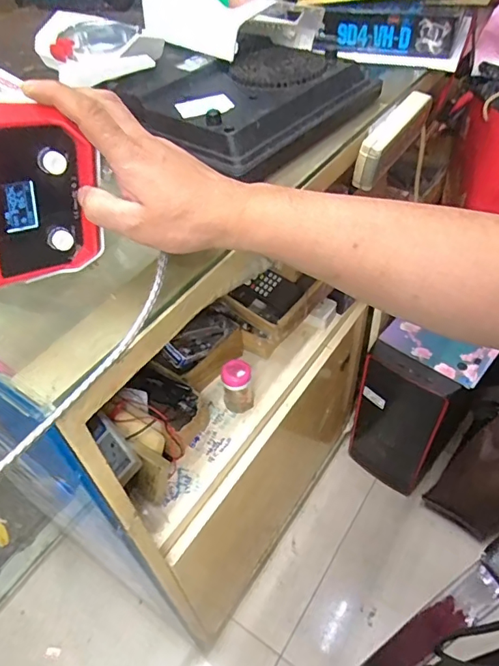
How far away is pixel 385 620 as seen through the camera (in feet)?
3.399

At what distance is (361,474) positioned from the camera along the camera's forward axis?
1261 millimetres

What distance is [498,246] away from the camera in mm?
325

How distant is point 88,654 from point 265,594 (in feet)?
1.260

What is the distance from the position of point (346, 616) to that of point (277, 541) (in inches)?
8.08

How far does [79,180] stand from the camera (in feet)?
1.263

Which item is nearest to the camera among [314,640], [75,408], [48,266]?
[75,408]

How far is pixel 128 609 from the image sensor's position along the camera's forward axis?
1.053m

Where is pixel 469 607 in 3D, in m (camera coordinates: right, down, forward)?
(0.197, 0.246, 0.438)

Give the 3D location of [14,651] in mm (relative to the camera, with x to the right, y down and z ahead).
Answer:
(-496, 671, 1031)

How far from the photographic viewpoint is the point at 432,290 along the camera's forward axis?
34.4 cm

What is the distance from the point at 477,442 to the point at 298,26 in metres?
0.859

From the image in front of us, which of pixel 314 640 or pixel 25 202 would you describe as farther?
pixel 314 640

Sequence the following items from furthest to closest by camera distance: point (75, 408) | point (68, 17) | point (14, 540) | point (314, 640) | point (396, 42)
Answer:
point (14, 540) → point (314, 640) → point (396, 42) → point (68, 17) → point (75, 408)

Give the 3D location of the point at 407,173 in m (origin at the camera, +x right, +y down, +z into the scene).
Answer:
(0.359, -0.363, 1.110)

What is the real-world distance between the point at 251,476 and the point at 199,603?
0.914ft

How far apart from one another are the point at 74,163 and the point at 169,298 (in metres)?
0.126

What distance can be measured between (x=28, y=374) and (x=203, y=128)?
321mm

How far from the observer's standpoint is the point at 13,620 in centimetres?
108.0

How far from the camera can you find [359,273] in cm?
35.8

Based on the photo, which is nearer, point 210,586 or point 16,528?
point 210,586

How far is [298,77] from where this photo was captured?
0.597m

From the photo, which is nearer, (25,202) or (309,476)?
(25,202)
